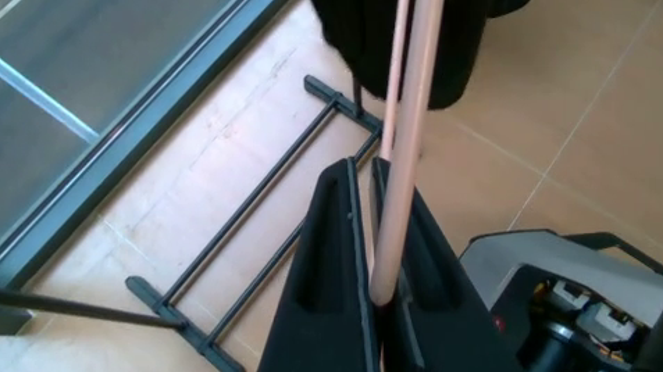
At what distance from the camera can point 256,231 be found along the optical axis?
121.1 centimetres

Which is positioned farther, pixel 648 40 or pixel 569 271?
pixel 648 40

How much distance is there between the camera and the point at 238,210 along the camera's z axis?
3.987ft

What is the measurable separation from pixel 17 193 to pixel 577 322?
4.464 feet

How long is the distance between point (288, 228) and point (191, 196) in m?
0.296

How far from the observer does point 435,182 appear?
1216mm

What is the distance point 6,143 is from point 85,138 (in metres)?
0.203

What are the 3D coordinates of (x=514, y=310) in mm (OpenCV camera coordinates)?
(350, 238, 857)

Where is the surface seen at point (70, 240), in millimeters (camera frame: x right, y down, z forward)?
(-734, 155, 1256)

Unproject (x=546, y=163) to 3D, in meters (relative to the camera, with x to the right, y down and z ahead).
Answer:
(0.574, -0.060, 1.207)

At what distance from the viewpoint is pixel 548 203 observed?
3.828 ft

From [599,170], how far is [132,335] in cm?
129.1

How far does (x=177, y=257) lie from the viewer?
47.45 inches

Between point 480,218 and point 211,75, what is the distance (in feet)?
2.873

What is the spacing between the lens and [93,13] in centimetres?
104.6

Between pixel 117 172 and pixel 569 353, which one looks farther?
pixel 117 172

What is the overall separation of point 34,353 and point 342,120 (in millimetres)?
1035

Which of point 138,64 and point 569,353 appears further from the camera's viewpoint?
point 138,64

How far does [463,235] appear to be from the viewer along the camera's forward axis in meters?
1.160

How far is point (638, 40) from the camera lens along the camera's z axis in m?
1.313

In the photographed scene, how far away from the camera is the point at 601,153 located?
3.944 feet
